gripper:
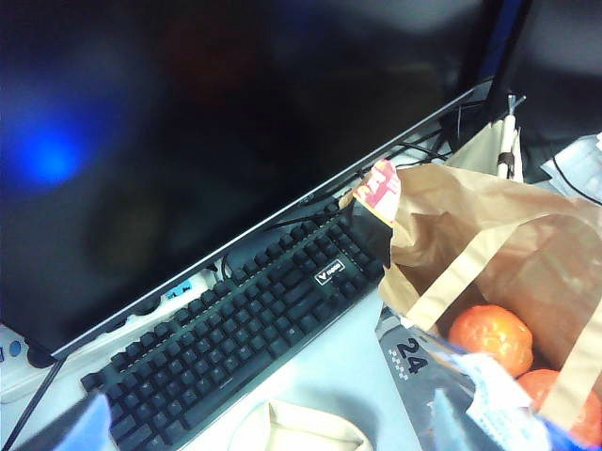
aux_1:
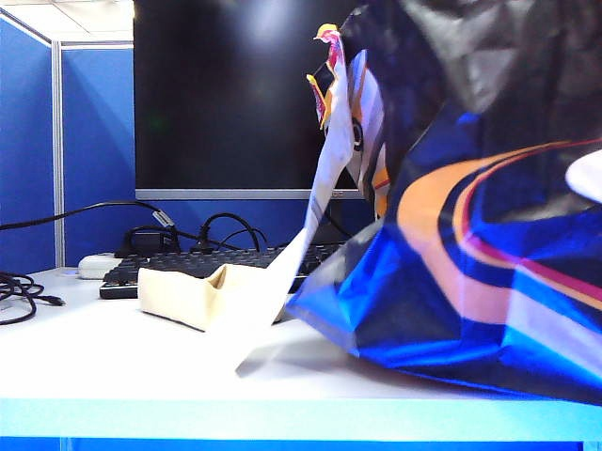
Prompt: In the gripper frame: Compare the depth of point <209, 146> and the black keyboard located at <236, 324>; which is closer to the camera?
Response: point <209, 146>

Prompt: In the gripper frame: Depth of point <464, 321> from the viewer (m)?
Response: 0.423 m

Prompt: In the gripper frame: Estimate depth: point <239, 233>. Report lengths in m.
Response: 0.477 m

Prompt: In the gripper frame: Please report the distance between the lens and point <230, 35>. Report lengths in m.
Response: 0.299 m

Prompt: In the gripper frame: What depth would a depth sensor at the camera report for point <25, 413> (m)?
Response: 0.509 m

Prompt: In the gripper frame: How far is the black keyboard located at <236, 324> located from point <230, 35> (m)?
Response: 0.354 m

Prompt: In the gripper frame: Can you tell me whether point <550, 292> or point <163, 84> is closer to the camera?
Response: point <163, 84>

